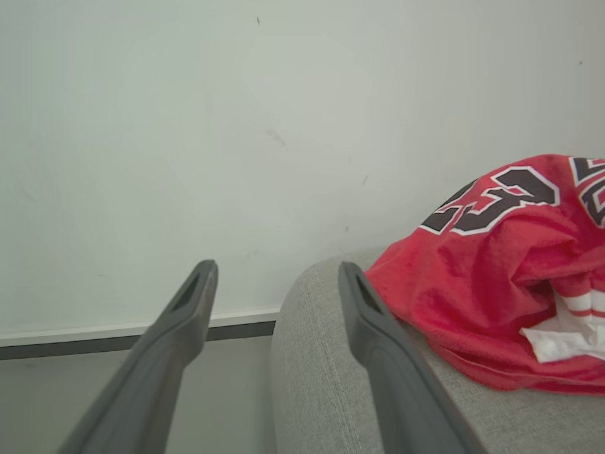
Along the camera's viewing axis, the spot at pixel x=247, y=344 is 66.1 centimetres out.
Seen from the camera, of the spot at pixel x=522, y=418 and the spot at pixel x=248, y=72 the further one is the spot at pixel x=248, y=72.
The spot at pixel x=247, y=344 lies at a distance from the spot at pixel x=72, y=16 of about 63.1 centimetres.
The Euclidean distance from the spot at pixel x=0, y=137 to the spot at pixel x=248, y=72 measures 39.0 centimetres.
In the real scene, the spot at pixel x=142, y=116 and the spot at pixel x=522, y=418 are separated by 54.7 centimetres, point to point.
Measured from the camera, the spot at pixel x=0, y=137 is 43.4 centimetres away.
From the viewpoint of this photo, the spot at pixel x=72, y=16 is 40.0 centimetres away.
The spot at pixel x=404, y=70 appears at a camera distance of 51.2 centimetres.
